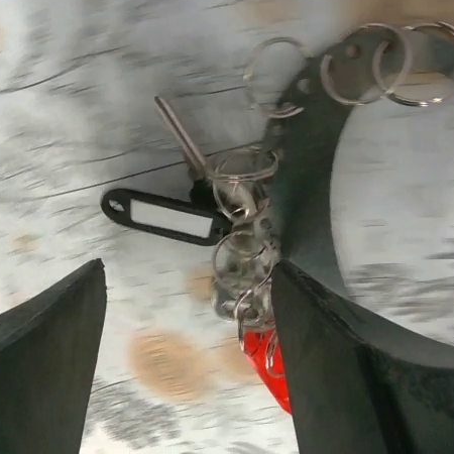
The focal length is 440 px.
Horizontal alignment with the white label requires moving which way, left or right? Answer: left
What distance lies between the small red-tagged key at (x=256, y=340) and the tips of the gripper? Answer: about 0.049 meters
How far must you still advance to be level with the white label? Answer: about 0.021 meters
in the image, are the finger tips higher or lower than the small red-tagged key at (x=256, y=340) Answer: higher
